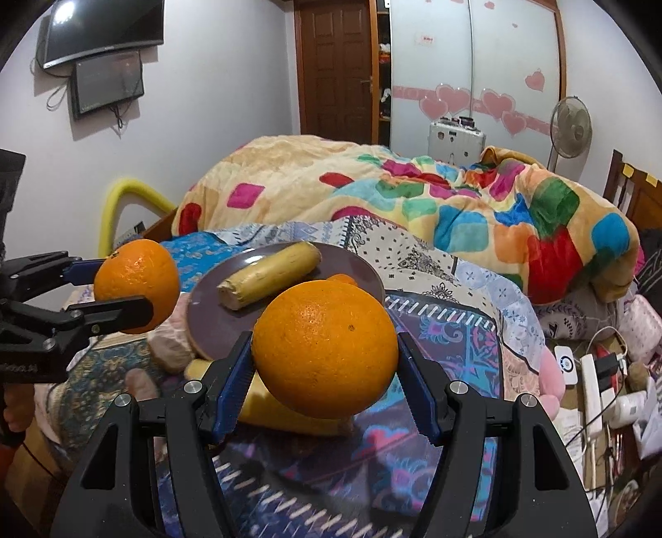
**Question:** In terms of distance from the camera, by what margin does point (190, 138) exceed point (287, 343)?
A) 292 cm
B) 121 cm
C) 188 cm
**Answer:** B

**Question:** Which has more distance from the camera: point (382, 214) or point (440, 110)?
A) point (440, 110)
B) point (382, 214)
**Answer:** A

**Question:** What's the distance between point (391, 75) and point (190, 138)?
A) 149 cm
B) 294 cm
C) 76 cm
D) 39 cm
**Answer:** A

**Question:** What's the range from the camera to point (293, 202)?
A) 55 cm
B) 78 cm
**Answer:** A

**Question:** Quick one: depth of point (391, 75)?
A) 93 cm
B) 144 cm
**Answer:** B

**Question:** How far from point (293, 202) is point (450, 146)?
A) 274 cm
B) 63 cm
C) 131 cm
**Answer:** C

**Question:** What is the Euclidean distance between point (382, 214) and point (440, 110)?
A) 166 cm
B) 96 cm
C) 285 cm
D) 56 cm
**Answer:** A

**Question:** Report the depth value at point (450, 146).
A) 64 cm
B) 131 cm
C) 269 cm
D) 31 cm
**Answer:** B

